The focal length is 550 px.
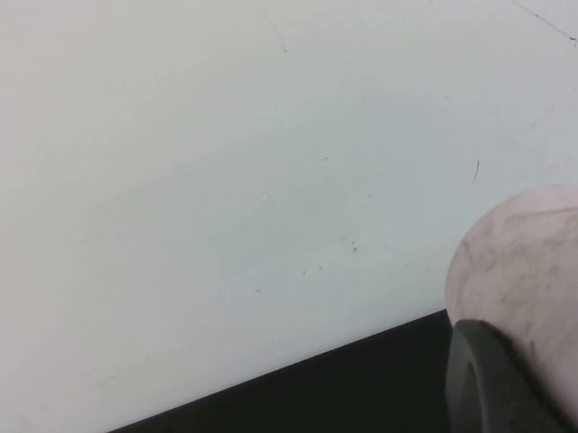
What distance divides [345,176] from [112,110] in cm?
21.2

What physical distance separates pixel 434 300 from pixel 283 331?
0.175 meters

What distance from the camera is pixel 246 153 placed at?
480mm

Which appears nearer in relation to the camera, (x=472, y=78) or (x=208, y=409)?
(x=472, y=78)

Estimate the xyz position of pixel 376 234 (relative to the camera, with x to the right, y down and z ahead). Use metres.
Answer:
(0.086, 0.013, 0.555)

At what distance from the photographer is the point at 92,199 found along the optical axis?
0.474 m

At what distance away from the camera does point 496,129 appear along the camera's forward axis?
0.526 m

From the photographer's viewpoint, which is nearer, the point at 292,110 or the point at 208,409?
the point at 292,110

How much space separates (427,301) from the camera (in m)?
0.616

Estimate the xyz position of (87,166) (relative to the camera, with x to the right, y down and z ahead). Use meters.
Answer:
(-0.170, -0.046, 0.459)

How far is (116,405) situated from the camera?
1.918ft

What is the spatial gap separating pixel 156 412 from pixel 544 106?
0.506 m

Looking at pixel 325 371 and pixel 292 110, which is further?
pixel 325 371

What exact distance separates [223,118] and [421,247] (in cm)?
25.3

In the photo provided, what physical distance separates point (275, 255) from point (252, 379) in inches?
6.52

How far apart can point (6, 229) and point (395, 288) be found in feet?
1.250

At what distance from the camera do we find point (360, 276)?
57.7cm

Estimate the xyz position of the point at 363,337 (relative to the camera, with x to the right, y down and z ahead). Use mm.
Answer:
(81, 131, 620)

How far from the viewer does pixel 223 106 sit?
0.455m

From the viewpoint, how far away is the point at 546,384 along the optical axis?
0.087 m

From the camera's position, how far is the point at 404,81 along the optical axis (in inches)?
18.91
